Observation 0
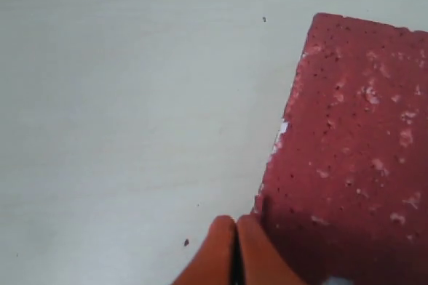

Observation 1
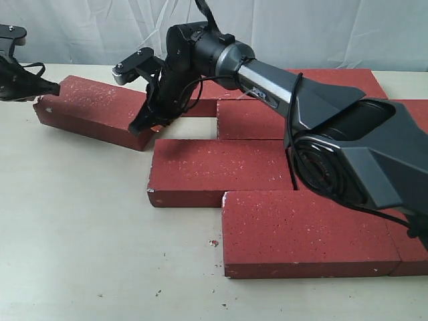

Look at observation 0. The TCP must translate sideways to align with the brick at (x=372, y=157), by 5.0cm right.
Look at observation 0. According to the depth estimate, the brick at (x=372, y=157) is 13.3cm from the camera.
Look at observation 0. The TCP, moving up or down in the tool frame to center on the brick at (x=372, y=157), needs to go 2.2cm up.
